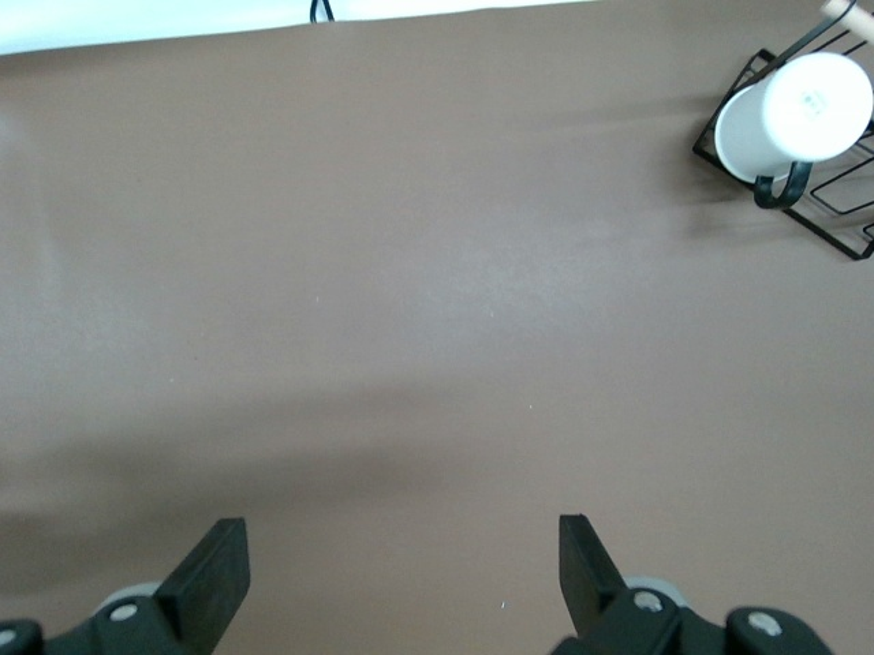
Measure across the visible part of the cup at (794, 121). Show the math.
True span: about 9.0 cm
Edge pixels: (756, 83), (830, 157)
Span in pixels = sqrt((830 - 756)^2 + (157 - 83)^2) = 105 px
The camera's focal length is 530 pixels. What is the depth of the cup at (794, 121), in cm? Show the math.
Distance = focal length * true span / span in pixels = 530 * 9.0 / 105 = 45.4 cm
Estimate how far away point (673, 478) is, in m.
0.580
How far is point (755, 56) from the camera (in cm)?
56.3
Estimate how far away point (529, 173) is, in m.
0.573
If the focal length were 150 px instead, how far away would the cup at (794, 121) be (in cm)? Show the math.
Distance = focal length * true span / span in pixels = 150 * 9.0 / 105 = 12.9 cm
